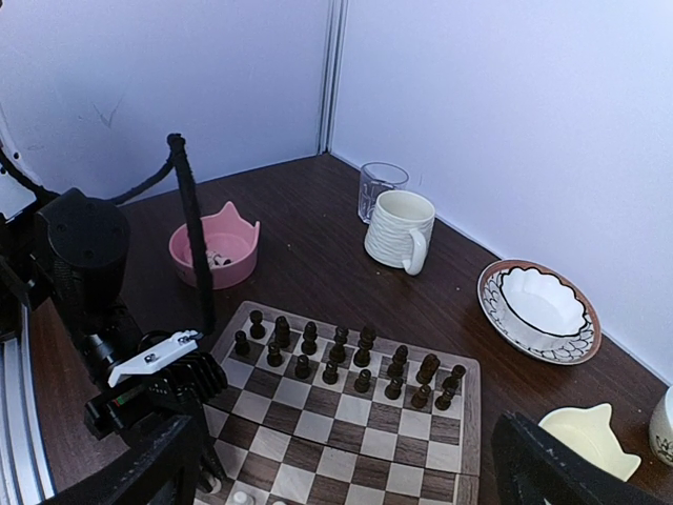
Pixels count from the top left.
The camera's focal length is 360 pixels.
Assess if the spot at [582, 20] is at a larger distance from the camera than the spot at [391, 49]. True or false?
false
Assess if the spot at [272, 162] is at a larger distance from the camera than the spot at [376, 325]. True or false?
true
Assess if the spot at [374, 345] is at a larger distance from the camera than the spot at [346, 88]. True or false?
false
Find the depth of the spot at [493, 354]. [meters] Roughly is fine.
0.42 m.
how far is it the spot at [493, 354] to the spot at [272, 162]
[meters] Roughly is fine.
About 0.68 m, straight-line.
